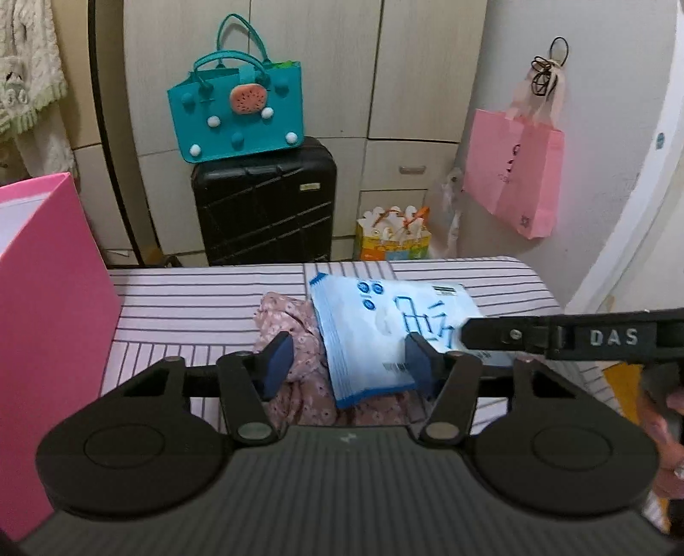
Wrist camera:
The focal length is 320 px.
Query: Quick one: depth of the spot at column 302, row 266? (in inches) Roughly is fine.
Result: It's 10 inches away.
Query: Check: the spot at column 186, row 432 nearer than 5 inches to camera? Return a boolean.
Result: True
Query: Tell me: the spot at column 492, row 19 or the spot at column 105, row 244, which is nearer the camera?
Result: The spot at column 492, row 19 is closer.
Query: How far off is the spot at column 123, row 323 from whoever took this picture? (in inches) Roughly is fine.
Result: The depth is 7 inches.
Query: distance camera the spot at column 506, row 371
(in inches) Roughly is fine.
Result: The spot at column 506, row 371 sits about 3 inches away.
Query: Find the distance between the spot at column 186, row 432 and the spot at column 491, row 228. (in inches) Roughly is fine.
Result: About 38 inches, straight-line.
